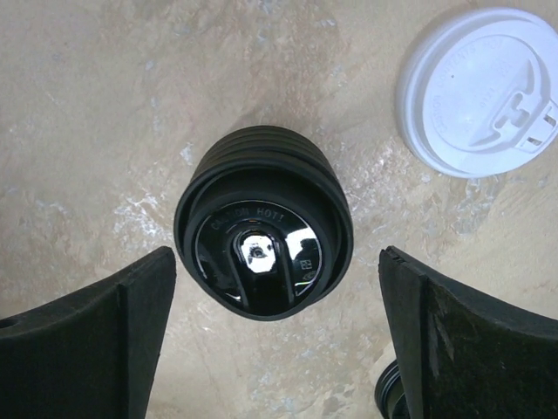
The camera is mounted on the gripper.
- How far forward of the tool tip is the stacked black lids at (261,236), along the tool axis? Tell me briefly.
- I'd say 0.013 m.
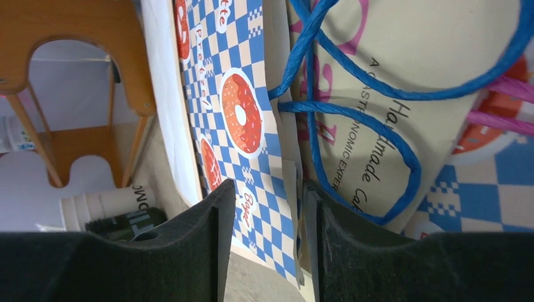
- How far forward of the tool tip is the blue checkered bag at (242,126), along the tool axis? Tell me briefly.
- I'd say 0.029 m.
